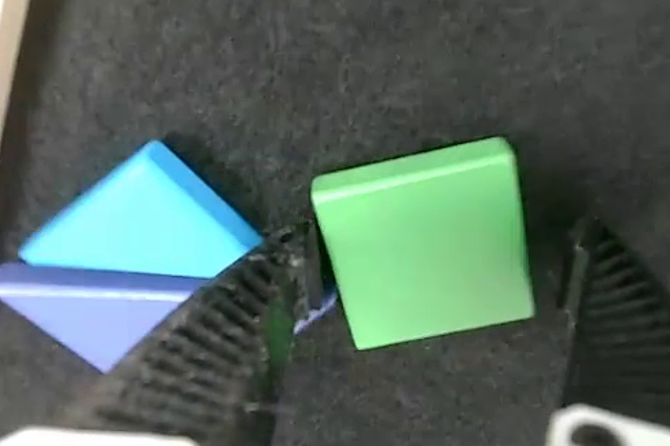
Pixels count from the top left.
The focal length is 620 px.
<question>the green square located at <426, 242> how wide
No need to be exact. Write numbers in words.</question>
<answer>three centimetres</answer>
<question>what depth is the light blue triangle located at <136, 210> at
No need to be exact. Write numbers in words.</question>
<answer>eleven centimetres</answer>
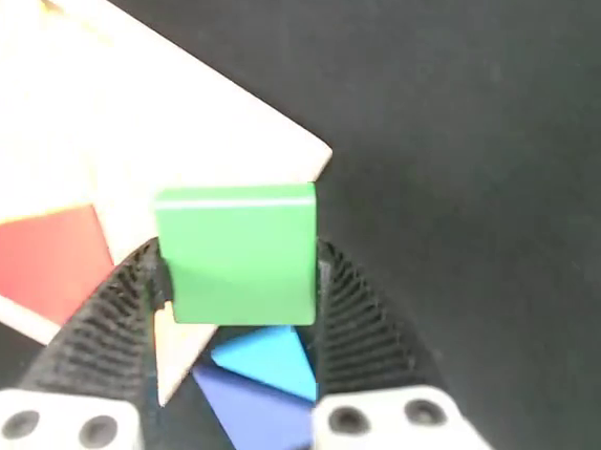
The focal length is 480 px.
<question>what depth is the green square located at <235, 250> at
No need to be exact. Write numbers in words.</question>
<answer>twelve centimetres</answer>
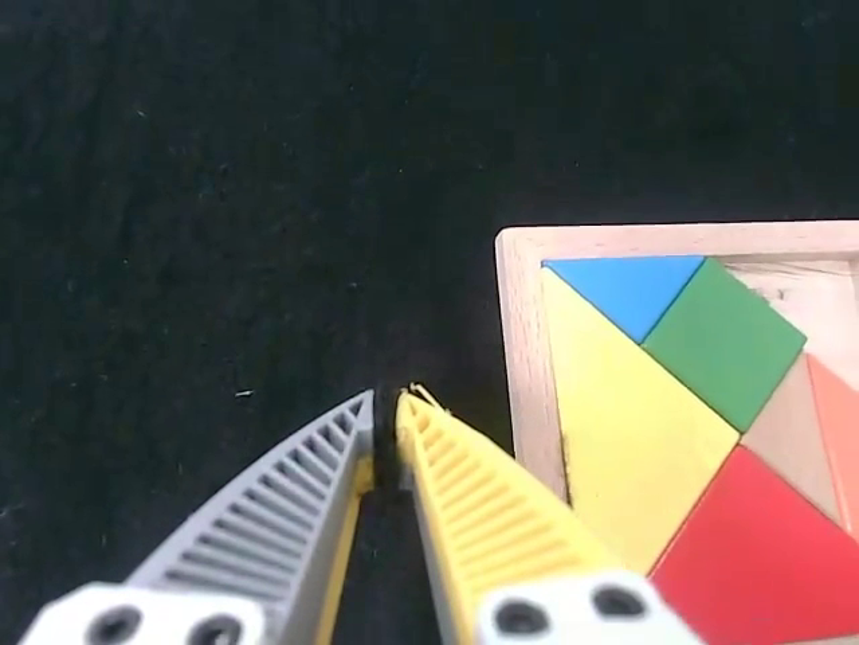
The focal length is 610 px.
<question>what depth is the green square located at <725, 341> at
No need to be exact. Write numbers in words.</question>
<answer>eighteen centimetres</answer>
